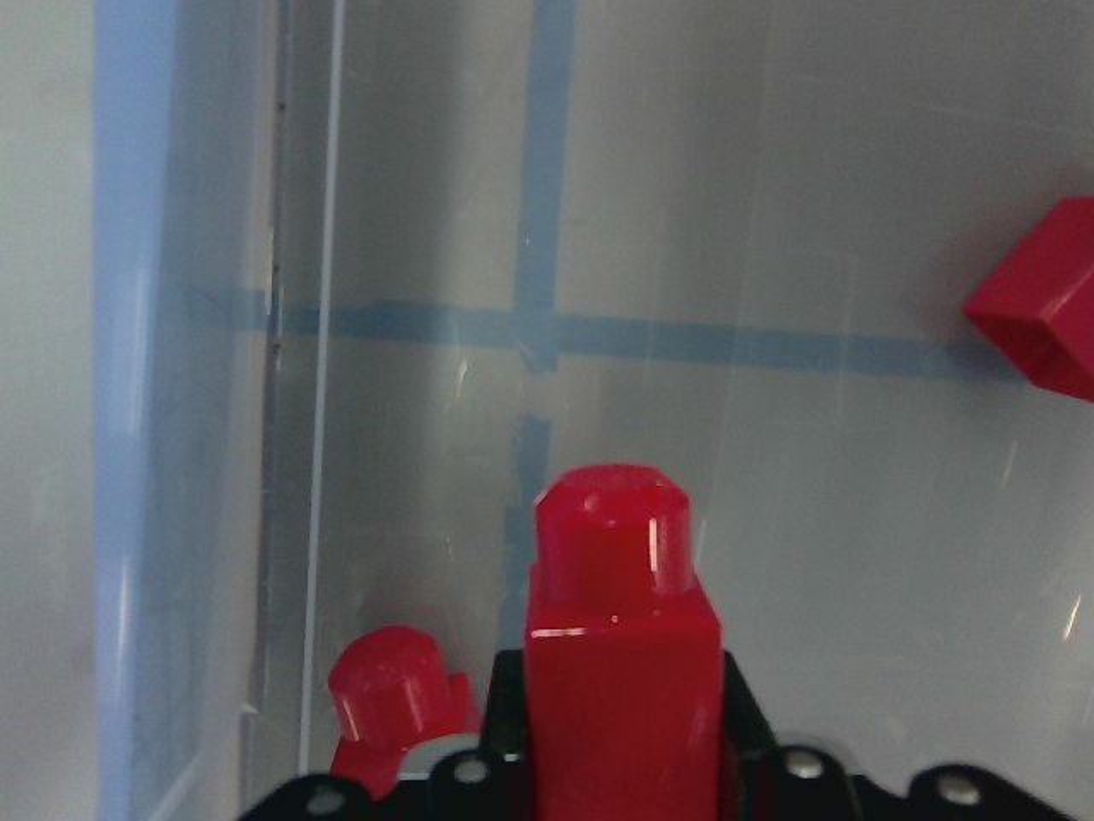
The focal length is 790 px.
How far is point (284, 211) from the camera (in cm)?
18.3
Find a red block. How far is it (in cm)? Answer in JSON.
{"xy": [624, 631], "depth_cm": 12.4}
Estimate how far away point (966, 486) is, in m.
0.211
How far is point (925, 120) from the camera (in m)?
0.190
